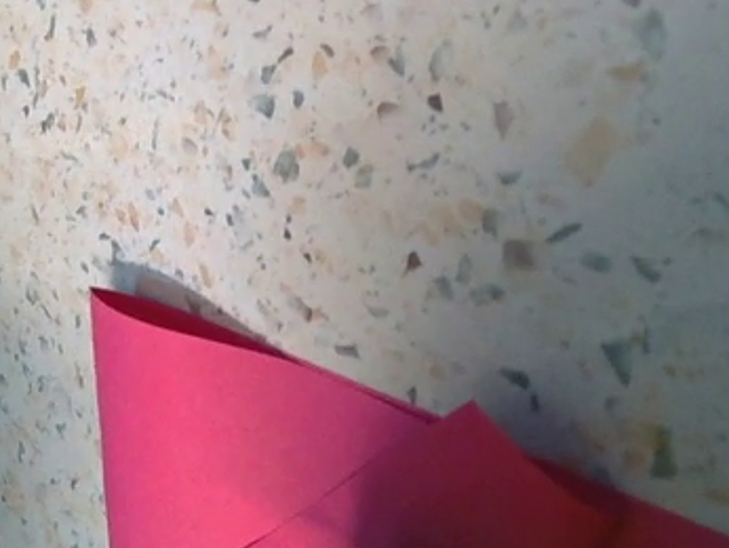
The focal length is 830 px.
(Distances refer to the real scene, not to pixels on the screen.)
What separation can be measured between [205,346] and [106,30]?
4.3 cm

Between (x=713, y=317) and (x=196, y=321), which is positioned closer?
(x=713, y=317)

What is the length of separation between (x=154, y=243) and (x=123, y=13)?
0.029 meters

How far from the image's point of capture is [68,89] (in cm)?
11.4

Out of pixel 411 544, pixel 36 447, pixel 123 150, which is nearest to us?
pixel 411 544

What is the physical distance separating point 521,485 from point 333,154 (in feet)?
0.124

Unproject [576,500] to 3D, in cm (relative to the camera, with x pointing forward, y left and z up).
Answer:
(7.3, -1.9, -2.0)

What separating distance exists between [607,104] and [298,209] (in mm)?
37

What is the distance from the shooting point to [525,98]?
0.071 metres

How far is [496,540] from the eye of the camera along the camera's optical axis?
7.9cm

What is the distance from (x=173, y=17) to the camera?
0.319 feet

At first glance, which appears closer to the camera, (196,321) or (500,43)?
(500,43)

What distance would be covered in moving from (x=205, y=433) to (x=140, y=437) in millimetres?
15

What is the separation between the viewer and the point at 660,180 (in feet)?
0.214

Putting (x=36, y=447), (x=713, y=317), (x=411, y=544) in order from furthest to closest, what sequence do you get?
1. (x=36, y=447)
2. (x=411, y=544)
3. (x=713, y=317)

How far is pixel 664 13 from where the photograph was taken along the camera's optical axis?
6.3cm

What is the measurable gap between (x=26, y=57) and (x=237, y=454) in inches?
2.57

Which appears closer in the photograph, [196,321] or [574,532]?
[574,532]

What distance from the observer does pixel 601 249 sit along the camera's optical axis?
0.070 m

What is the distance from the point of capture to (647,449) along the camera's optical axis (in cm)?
7.1

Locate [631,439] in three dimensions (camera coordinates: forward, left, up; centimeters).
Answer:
(7.1, -2.3, -1.4)

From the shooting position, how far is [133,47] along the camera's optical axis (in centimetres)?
10.3

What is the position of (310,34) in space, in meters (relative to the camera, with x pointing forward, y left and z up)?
(0.084, 0.006, 0.024)
